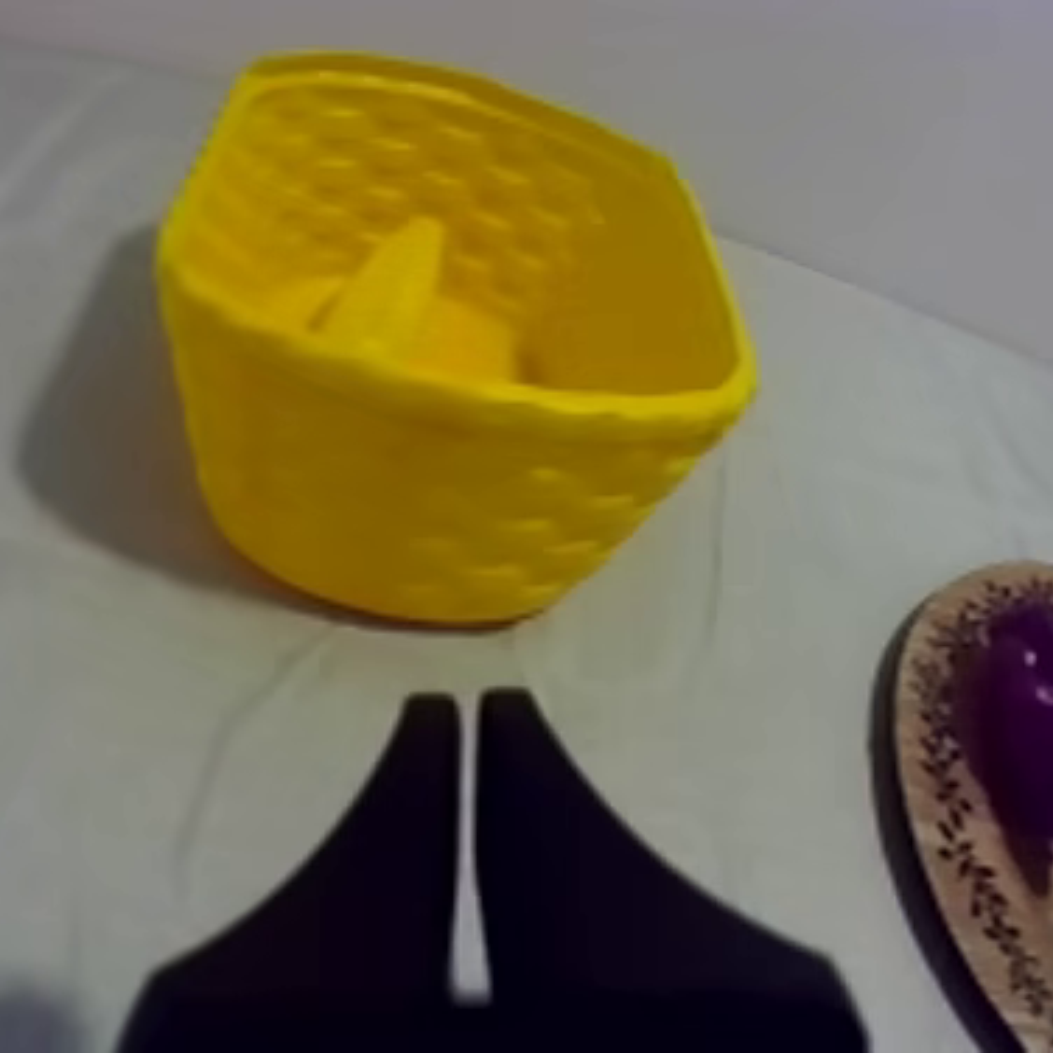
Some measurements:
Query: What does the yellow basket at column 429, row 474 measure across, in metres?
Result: About 0.176 m
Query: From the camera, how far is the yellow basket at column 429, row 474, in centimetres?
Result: About 30.5 cm
